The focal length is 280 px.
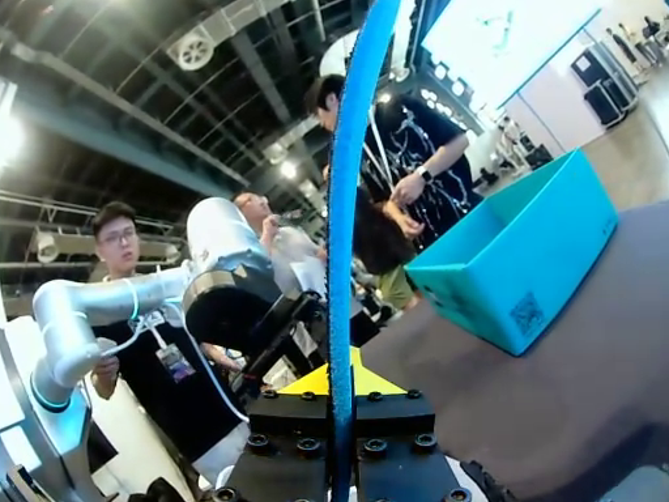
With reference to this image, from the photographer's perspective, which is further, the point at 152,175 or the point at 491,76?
the point at 152,175

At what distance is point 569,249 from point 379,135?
0.825 m

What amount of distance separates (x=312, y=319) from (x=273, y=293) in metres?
0.056

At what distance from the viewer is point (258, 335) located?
24.0 centimetres

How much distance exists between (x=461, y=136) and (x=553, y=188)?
2.166ft

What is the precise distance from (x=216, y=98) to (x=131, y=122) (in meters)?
1.708

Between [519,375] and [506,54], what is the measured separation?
1630 millimetres

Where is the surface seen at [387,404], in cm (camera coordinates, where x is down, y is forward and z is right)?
(4.7, 7.5, 1.6)

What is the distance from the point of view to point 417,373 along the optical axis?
1.418ft

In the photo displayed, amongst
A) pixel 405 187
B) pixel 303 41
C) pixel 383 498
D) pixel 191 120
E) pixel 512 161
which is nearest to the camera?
pixel 383 498

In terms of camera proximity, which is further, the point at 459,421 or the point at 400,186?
the point at 400,186

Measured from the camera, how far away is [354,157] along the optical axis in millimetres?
63

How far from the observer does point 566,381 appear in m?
0.171

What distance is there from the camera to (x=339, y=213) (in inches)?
2.67

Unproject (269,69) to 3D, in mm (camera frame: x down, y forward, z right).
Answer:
(-3499, 4382, -1267)

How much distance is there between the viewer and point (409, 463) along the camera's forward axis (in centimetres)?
5.4

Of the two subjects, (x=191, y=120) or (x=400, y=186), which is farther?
(x=191, y=120)

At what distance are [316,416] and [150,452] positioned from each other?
322.4 centimetres

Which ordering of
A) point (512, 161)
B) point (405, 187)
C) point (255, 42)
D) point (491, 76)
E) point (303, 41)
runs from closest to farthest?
point (405, 187) → point (491, 76) → point (255, 42) → point (303, 41) → point (512, 161)

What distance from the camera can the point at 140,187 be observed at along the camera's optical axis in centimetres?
464.1

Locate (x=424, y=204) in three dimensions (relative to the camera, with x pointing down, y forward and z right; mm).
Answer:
(-162, 908, 308)

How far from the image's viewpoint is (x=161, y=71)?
10.325 feet

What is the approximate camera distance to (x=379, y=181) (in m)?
1.030
